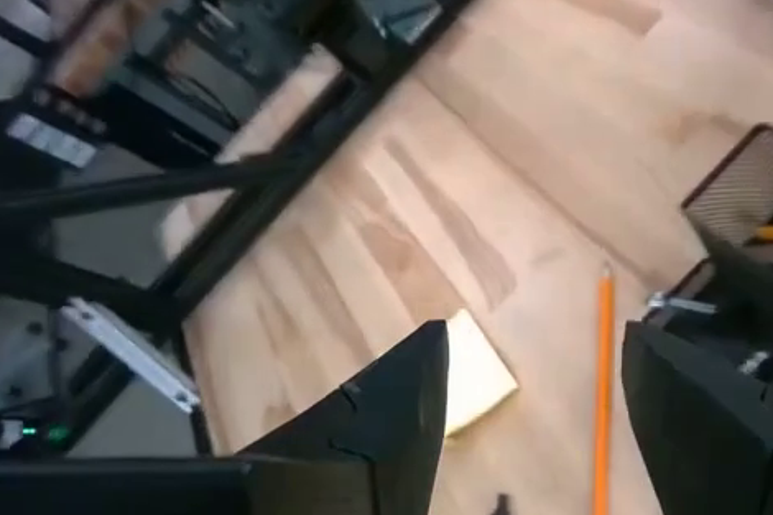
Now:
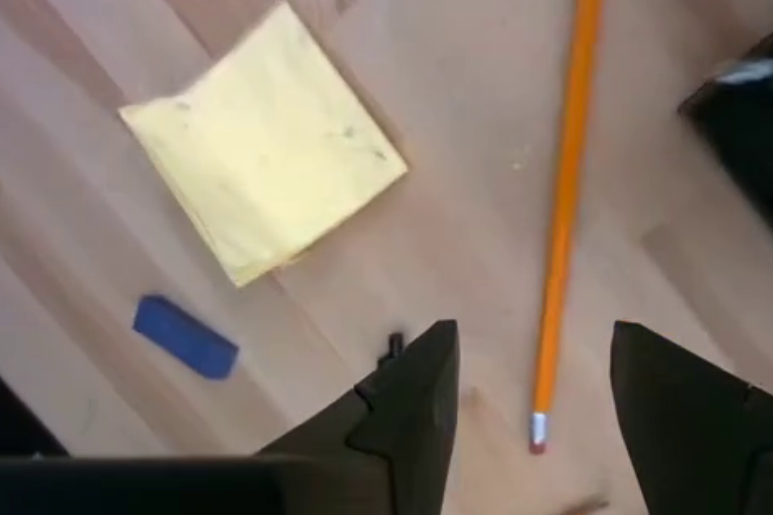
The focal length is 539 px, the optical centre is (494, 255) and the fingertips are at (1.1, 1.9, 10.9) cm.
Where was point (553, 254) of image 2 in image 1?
[599, 434]
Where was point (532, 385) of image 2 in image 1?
out of view
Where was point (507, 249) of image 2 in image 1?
[571, 437]
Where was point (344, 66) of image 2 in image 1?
[489, 336]
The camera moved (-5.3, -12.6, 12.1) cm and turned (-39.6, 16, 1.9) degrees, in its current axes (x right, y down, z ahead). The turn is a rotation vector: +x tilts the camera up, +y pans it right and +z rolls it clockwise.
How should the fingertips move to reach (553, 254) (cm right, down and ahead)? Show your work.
Match in image 1: (599, 434)
Lens distortion: small
Without the rotation = (599, 434) rotated by (39.6, -16, -1.9) degrees = (441, 42)
Parallax in y = 42 - 254 = -212 px
Pixels from centre = 42 - 255 = -213 px
Depth = (focal length * move down - pixels from centre * move ahead) / parallax = (539 * (-12.6) - (-213) * 12.1) / (-212) = (-6791.4 - (-2577.3)) / (-212) = -4214.1 / (-212) = 19.9 cm
Right of the camera = (x - centre x) * depth / focal length = (553 - 494) * 19.9 / 539 = 2.2 cm
Down from the camera = (y - centre y) * depth / focal length = (254 - 255) * 19.9 / 539 = 0.0 cm
From the fingertips = (right, down, depth) - fingertips = (2.2, 0.0, 19.9) - (1.1, 1.9, 10.9) = (1.1, -1.9, 9.0) cm
Between the fingers? no
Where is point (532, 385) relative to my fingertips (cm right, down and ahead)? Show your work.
Match in image 1: out of view, so can't triangulate
Estimated depth: about 21.7 cm
Right of the camera = (x - centre x) * depth / focal length = (532 - 494) * 21.7 / 539 = 1.5 cm
Down from the camera = (y - centre y) * depth / focal length = (385 - 255) * 21.7 / 539 = 5.2 cm
From the fingertips = (right, down, depth) - fingertips = (1.5, 5.2, 21.7) - (1.1, 1.9, 10.9) = (0.4, 3.3, 10.8) cm
Between the fingers? no
